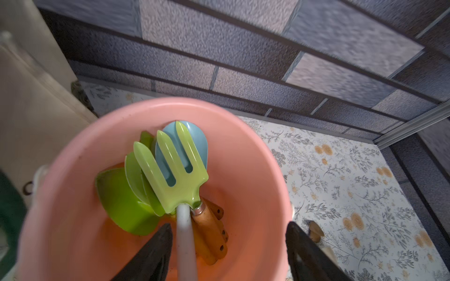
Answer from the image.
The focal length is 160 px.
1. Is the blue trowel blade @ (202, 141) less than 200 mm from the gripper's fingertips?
Yes
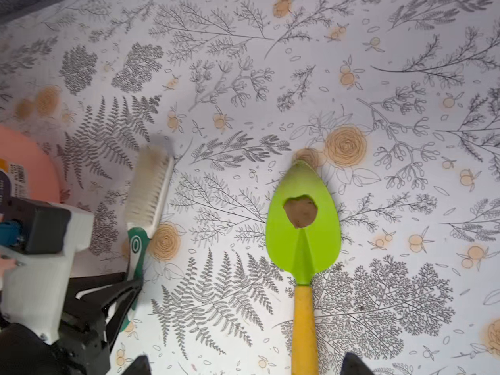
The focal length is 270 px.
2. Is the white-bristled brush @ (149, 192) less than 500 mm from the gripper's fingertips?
Yes
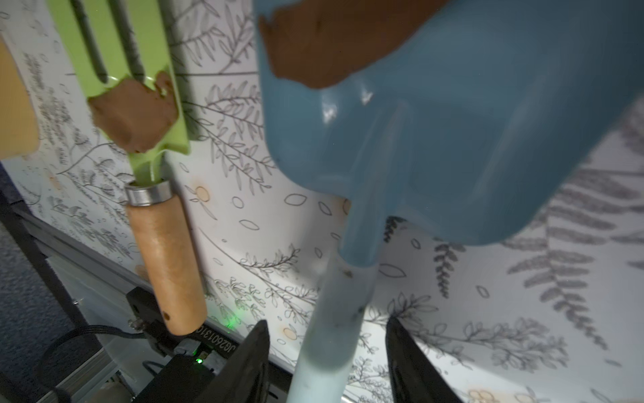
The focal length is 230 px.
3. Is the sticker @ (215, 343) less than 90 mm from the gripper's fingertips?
No
